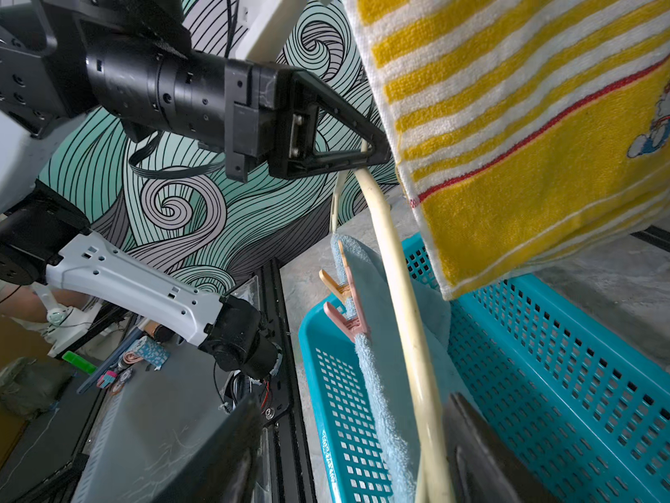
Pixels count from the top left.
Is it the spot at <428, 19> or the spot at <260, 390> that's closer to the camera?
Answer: the spot at <428, 19>
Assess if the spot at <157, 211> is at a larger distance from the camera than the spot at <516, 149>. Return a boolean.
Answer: true
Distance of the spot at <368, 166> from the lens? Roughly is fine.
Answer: ~8 inches
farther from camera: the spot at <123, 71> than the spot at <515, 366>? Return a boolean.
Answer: false
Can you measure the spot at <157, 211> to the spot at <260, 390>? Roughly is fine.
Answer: ~17 inches
